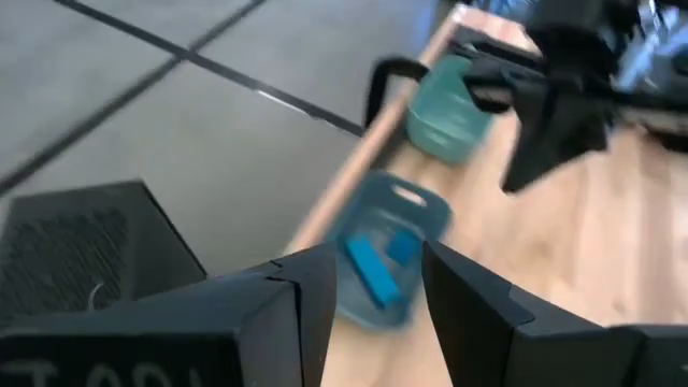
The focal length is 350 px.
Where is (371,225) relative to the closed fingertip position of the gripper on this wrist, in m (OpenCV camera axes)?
(0.018, 0.013, 0.295)

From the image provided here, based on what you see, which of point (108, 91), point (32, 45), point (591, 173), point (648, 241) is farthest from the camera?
point (32, 45)

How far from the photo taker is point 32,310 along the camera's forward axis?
0.58 meters

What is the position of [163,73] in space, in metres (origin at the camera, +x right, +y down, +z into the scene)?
(-0.951, -0.641, 1.791)

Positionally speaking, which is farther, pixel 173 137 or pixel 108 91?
pixel 108 91

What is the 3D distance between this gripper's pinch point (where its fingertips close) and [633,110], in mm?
234

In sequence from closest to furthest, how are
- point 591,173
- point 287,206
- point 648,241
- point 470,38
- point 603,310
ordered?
1. point 603,310
2. point 648,241
3. point 591,173
4. point 470,38
5. point 287,206

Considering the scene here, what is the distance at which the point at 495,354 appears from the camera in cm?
6.4

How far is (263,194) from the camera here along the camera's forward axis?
4.651ft

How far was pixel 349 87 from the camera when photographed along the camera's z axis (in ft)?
5.95

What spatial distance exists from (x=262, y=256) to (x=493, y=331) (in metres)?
1.27

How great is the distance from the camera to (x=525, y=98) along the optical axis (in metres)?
0.27

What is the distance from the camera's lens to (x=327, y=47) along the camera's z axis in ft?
6.55

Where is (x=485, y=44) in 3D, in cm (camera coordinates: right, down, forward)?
(24.0, -26.6, 60.2)

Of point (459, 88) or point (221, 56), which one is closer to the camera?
point (459, 88)

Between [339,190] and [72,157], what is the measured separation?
157.2 cm

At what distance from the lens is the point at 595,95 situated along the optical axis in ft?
0.78

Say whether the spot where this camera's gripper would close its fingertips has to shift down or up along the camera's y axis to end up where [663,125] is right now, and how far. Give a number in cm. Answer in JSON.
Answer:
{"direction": "up", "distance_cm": 6.8}

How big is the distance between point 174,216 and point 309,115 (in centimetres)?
75.6

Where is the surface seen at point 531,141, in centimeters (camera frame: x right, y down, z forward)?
(13.8, -4.2, 26.0)

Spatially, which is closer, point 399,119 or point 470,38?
point 399,119

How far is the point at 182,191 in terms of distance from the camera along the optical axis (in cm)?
140.1

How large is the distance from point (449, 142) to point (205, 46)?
192.6 cm

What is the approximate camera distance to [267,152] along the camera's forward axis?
154.2 centimetres

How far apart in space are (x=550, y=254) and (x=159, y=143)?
62.47 inches

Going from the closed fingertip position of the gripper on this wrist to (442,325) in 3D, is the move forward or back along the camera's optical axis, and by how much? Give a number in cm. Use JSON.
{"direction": "back", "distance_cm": 2.1}

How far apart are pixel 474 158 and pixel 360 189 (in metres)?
0.20
